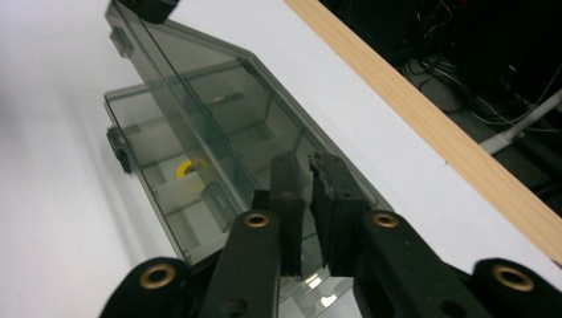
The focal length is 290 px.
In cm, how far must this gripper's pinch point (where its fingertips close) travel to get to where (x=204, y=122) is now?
6.8

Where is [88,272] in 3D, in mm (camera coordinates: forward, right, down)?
(185, -125, 73)

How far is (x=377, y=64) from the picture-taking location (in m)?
0.44

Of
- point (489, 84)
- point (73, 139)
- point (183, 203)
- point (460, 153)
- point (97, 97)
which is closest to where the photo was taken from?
point (183, 203)

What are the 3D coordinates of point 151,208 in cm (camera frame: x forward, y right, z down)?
(21.8, -9.8, 3.8)

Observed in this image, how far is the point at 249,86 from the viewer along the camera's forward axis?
10.47 inches

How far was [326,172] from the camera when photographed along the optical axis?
0.09 metres

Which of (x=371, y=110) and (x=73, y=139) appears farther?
(x=371, y=110)

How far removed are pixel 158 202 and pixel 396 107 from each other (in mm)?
321

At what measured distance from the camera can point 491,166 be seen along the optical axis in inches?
13.94

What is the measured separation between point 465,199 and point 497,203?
0.07m

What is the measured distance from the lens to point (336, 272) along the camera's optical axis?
0.08 meters

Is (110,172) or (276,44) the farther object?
(276,44)

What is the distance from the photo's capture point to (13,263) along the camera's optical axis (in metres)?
0.18

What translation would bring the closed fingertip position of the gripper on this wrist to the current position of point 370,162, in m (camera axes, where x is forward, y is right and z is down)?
(0.179, 0.083, -0.005)

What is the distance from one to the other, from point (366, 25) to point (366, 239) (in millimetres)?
1601

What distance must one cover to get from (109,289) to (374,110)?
0.31 m

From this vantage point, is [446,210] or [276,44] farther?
[276,44]

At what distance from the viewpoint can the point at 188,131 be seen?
0.467 feet

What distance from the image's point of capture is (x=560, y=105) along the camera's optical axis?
117.1 cm

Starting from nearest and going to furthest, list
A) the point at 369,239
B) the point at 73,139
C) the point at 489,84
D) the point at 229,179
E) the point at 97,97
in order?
the point at 369,239
the point at 229,179
the point at 73,139
the point at 97,97
the point at 489,84

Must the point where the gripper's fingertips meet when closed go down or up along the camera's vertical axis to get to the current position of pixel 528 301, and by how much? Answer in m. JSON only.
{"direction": "down", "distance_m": 0.017}

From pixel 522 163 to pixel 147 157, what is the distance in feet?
5.42

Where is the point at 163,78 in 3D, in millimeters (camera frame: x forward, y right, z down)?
(158, -64, -44)

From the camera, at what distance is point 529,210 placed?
0.32 m

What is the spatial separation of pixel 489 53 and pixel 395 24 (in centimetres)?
47.9

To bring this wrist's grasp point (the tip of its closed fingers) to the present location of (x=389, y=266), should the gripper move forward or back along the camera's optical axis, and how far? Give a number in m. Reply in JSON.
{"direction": "back", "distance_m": 0.055}
